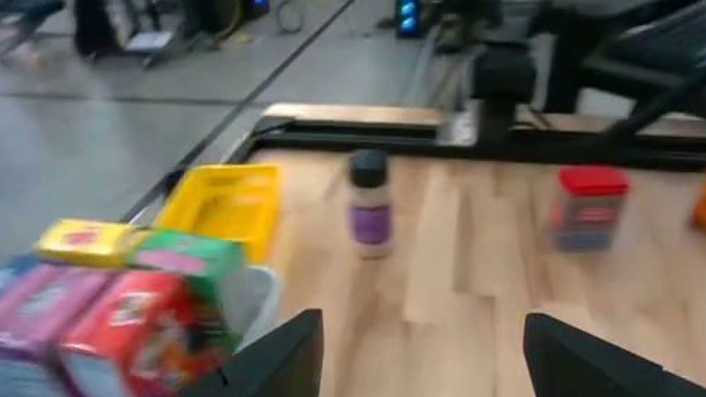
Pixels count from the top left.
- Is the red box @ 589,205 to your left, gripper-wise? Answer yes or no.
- No.
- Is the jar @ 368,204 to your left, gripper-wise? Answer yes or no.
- Yes.
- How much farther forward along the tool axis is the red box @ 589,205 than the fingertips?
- Looks like 362 mm.
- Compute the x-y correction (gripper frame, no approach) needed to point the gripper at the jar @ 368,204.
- In the gripper's frame, pointing the fingers straight at the jar @ 368,204 calls for a shift of 26 mm to the left and 58 mm down.
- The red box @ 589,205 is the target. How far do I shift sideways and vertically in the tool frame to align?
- The gripper should go 201 mm to the right and 62 mm down.
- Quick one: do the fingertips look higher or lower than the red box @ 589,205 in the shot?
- In the shot, the fingertips appear lower than the red box @ 589,205.
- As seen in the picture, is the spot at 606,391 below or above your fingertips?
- In the picture, the spot at 606,391 is below the fingertips.
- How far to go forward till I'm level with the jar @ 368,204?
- Approximately 352 mm.
